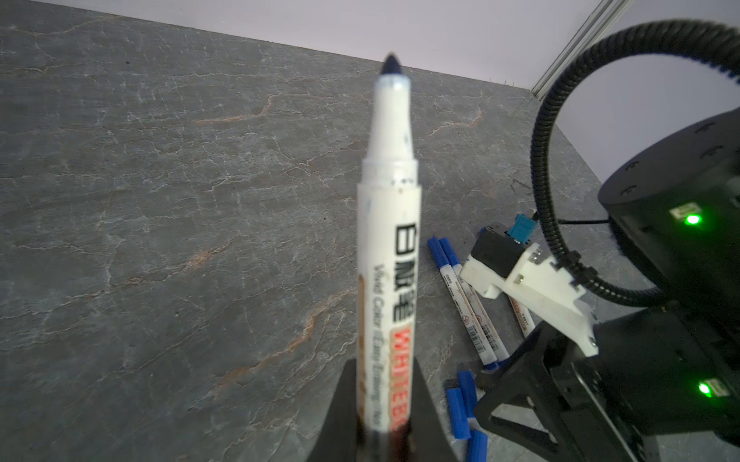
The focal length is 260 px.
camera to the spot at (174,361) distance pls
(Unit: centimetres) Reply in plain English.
The spot at (174,361) has a depth from the camera of 19.3 cm.
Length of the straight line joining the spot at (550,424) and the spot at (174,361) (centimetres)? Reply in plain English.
The spot at (550,424) and the spot at (174,361) are 25.6 cm apart.
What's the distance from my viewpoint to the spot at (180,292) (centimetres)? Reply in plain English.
The z-distance from the camera to the spot at (180,292) is 21.6 cm.
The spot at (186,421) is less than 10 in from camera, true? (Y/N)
Y
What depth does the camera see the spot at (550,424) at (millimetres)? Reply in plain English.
The depth of the spot at (550,424) is 154 mm.
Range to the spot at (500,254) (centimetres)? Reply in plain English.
The z-distance from the camera to the spot at (500,254) is 18.7 cm.
